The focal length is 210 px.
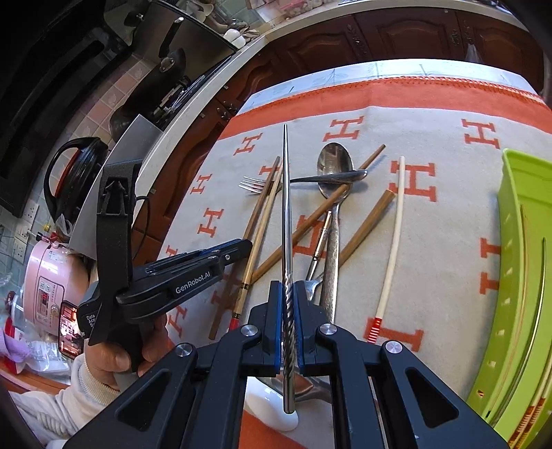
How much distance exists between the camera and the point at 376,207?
16.5cm

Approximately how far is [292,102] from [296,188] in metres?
0.22

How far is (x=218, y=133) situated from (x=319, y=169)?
1.430ft

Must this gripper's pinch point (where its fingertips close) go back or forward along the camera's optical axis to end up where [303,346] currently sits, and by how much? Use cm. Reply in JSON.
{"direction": "back", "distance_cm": 5.7}

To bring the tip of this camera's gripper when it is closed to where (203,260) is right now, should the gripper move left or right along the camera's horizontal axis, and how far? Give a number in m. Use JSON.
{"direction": "left", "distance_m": 0.063}

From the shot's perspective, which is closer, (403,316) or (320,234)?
(403,316)

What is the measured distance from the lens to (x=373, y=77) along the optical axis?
258 millimetres

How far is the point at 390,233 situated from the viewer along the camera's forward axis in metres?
0.16

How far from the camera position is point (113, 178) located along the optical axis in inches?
3.87

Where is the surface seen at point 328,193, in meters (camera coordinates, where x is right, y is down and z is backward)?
(0.042, -0.042, -0.201)

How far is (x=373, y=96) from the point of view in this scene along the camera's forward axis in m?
0.23

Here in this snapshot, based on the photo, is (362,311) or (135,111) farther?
(135,111)

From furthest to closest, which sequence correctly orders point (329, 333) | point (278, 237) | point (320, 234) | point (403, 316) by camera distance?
1. point (278, 237)
2. point (320, 234)
3. point (403, 316)
4. point (329, 333)

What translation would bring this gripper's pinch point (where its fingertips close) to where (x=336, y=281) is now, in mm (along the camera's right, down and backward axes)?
(41, 0, -38)

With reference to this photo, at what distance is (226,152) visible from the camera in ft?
1.21

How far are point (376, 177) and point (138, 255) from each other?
475 mm

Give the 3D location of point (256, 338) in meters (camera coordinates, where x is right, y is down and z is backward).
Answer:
(-0.011, 0.039, -0.074)

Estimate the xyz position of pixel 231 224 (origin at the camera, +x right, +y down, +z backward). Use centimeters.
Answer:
(-7.1, -1.6, -26.9)

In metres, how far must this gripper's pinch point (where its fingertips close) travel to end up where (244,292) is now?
0.09

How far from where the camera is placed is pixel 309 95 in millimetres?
314

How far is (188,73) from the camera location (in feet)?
2.29

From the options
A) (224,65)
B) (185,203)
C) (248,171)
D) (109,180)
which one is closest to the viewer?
(109,180)

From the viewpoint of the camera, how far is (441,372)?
0.10 metres

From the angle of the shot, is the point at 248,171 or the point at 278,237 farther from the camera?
the point at 248,171

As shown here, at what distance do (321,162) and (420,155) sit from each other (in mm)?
105

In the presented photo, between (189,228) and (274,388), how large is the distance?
27.3 cm

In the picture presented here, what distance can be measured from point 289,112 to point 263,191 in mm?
170
